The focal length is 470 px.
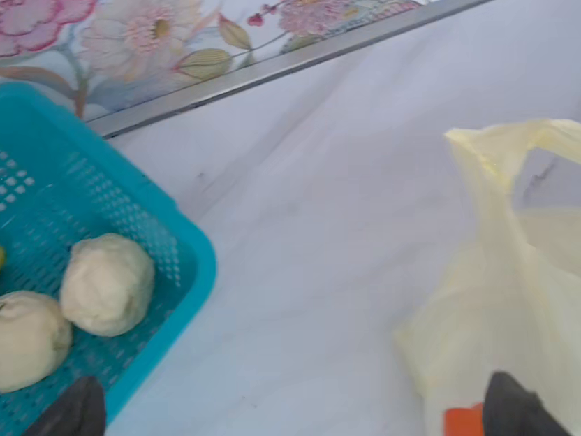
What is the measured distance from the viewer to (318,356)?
41.4 cm

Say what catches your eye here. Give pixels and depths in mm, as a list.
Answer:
- teal basket (98,163): 367 mm

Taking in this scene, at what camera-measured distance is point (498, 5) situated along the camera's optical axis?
0.55 metres

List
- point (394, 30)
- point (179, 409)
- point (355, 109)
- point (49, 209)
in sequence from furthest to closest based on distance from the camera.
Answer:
point (394, 30)
point (355, 109)
point (49, 209)
point (179, 409)

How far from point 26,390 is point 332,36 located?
0.46m

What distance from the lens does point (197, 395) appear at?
0.41 m

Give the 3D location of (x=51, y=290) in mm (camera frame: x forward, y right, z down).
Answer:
(432, -210, 56)

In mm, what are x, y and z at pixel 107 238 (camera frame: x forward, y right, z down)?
(386, -146, 12)

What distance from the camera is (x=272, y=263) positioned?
0.44m

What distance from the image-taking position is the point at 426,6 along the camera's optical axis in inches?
22.62

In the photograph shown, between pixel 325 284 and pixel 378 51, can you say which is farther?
pixel 378 51

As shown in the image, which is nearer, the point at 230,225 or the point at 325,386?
the point at 325,386

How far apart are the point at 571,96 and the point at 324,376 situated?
1.265 feet

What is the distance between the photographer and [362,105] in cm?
50.3

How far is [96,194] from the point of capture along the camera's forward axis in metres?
0.42

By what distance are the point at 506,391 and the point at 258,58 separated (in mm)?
512

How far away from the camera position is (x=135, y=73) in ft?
1.64

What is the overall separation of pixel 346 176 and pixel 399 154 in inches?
2.42
